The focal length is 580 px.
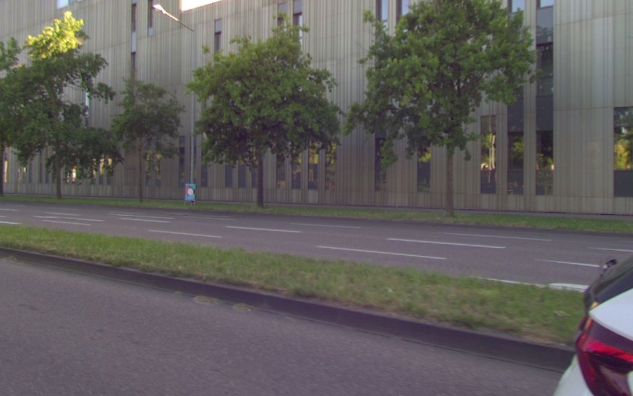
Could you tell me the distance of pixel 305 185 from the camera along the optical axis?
35.1 metres

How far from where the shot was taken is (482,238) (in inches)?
628

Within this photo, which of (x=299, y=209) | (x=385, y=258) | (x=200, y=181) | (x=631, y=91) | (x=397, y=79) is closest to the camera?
(x=385, y=258)

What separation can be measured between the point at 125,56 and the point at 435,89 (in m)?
34.0

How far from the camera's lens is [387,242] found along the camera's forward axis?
13.9 metres

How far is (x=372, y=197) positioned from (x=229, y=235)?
682 inches

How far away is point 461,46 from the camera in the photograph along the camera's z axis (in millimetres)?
20675

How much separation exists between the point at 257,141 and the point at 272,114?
7.72ft

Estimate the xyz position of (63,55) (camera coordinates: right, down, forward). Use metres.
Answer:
(-16.62, -9.11, 37.32)

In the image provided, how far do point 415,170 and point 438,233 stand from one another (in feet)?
42.4

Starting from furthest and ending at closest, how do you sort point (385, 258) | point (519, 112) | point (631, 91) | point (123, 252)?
1. point (519, 112)
2. point (631, 91)
3. point (385, 258)
4. point (123, 252)

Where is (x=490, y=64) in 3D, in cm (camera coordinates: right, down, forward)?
(587, -438, 1951)

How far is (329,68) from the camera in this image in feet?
111

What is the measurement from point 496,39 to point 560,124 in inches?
214

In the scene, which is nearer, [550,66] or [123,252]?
[123,252]

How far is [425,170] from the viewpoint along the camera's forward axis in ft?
98.1

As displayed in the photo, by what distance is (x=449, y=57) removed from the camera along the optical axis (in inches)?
800

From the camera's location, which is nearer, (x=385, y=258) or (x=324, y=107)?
(x=385, y=258)

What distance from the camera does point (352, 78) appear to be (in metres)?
32.7

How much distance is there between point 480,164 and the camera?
1101 inches

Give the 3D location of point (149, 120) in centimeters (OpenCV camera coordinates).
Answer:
(-981, -440, 3356)

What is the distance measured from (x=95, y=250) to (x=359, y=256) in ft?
15.2

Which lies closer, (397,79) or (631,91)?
(397,79)
